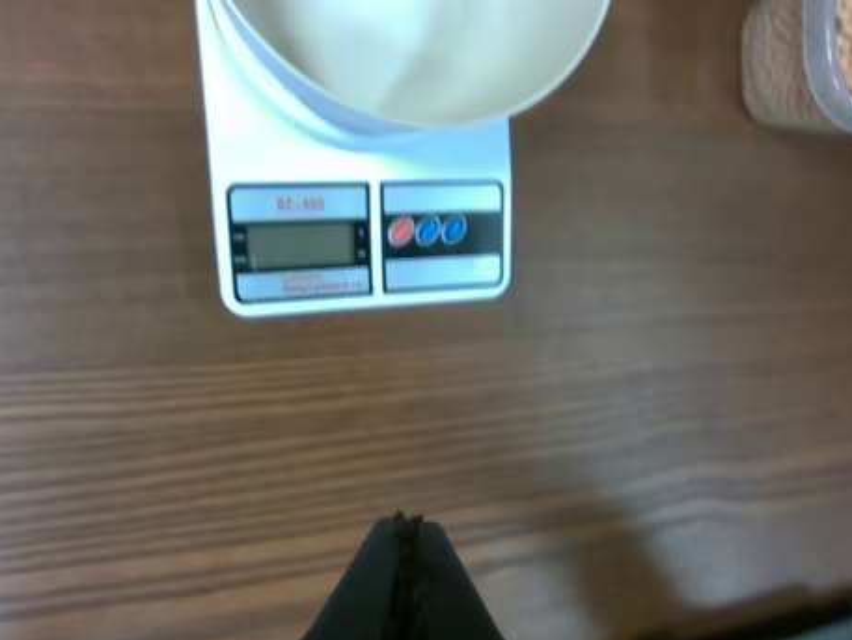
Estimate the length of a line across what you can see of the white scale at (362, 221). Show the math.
Actual span ≈ 14.9 cm
Edge pixels: (210, 160), (508, 138)
Apparent span = √((508 - 210)² + (160 - 138)²) = 299 px
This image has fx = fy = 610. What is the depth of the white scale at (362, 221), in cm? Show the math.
Distance from the camera = focal length · actual span / apparent span = 610 · 14.9 / 299 = 30.4 cm
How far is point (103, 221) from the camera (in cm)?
28.0
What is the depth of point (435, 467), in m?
0.340
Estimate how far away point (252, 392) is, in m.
0.306
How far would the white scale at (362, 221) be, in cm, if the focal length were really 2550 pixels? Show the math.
Distance from the camera = focal length · actual span / apparent span = 2550 · 14.9 / 299 = 127.1 cm
